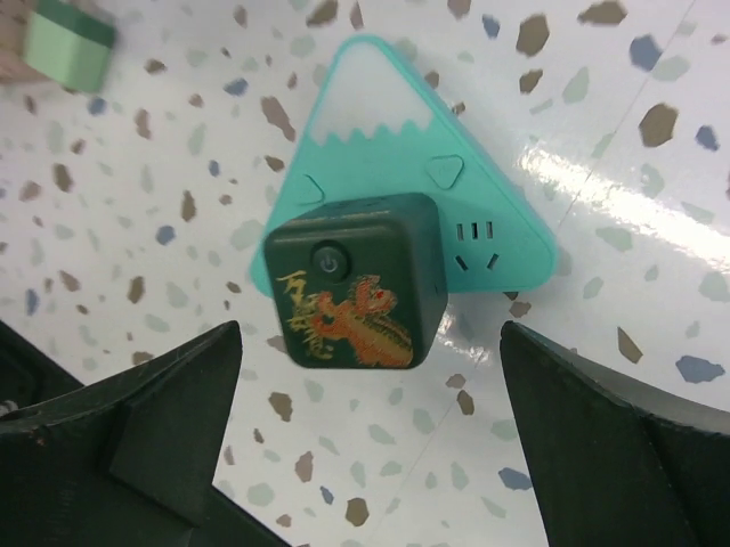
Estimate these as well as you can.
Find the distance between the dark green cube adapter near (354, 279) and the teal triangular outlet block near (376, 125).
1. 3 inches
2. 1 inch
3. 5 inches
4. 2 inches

1

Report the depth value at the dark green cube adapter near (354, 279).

6 inches.

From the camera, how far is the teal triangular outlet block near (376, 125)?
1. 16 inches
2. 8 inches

2

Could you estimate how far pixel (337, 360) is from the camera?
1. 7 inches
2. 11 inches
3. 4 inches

1

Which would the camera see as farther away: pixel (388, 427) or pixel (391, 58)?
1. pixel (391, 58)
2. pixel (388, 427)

2

